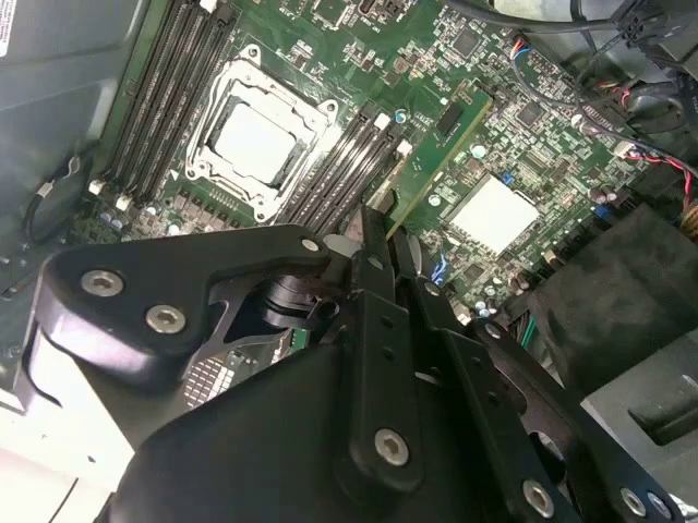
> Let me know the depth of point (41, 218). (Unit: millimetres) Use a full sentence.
In camera coordinates, point (41, 218) has a depth of 281 mm.
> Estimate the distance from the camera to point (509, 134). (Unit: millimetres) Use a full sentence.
The distance between the camera and point (509, 134) comes out to 272 mm.
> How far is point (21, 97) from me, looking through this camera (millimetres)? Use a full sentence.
The distance between the lens and point (21, 97) is 199 mm.
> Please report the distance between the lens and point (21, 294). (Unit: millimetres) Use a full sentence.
Point (21, 294) sits 266 mm from the camera.
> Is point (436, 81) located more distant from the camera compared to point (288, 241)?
Yes.
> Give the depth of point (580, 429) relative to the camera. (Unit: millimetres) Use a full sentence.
The distance between the camera and point (580, 429) comes out to 96 mm.
